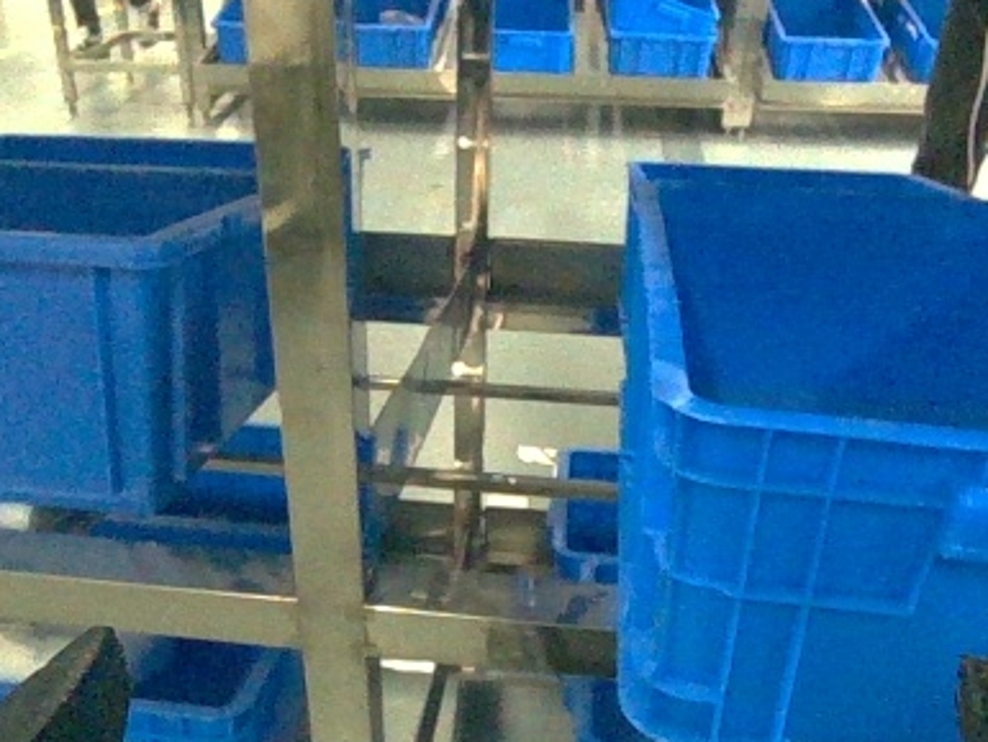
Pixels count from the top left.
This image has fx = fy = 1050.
Compute the distance between the fingertips and the blue box located at x=904, y=501. Measure in centimetres.
30.9 centimeters
